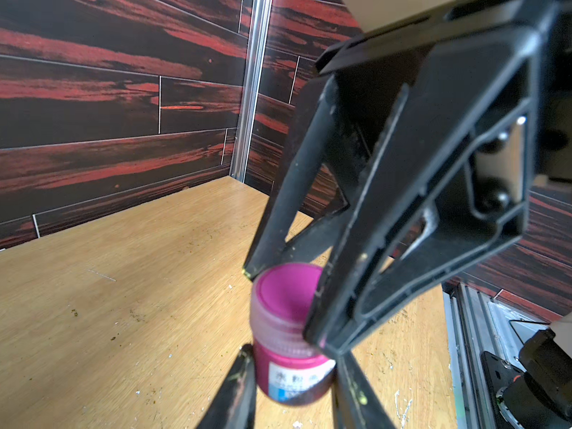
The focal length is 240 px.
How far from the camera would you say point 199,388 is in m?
0.288

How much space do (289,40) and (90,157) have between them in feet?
1.704

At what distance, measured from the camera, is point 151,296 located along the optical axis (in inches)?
14.68

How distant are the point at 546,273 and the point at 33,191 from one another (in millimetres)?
1012

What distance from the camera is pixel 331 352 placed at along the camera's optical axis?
69mm

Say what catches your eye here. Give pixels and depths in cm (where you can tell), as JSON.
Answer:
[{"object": "lid", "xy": [286, 297]}, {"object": "paint jar", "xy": [291, 375], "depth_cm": 7.1}]

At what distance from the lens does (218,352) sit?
1.079 ft

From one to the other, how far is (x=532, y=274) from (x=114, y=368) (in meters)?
0.819

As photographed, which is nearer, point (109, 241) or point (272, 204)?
point (272, 204)

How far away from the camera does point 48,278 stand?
0.355 m

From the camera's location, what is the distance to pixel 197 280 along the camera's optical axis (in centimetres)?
42.1

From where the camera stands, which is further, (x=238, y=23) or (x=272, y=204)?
(x=238, y=23)

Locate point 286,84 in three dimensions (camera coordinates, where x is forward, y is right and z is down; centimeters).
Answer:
(66.3, 0.1, -33.3)

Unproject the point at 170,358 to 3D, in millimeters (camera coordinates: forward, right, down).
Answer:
(307, -148, 172)

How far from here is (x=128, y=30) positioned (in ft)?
1.309

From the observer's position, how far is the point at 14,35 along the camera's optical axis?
0.988 feet

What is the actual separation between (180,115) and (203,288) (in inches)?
14.72
